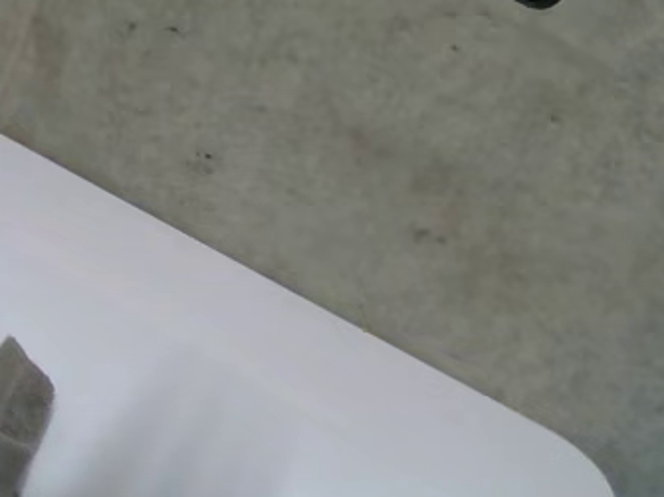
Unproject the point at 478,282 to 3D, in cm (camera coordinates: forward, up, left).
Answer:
(71.7, -2.8, -12.7)

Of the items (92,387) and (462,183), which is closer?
(92,387)

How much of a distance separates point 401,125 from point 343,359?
0.20 meters

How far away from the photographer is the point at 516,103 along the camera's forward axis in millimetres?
658

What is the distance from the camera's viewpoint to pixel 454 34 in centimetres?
64.3

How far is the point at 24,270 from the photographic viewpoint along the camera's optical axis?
54.6cm

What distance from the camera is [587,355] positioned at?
0.73m

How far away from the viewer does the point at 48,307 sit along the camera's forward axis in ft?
1.71

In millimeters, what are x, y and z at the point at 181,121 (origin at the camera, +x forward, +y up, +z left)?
(694, 115, 136)

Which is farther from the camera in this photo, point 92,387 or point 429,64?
point 429,64

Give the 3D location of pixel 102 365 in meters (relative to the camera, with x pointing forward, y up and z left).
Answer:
(0.500, -0.076, 0.148)

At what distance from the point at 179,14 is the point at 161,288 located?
0.785 feet

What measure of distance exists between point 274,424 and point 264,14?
33.8cm

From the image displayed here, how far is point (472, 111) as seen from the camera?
664 millimetres

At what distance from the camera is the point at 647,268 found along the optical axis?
694mm

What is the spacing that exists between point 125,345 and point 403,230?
28.1 centimetres

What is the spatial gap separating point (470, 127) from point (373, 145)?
0.08 m

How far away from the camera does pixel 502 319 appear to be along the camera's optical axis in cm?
72.7

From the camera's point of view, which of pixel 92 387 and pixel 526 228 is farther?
pixel 526 228

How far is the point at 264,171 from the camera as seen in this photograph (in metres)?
0.70

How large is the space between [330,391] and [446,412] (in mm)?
119
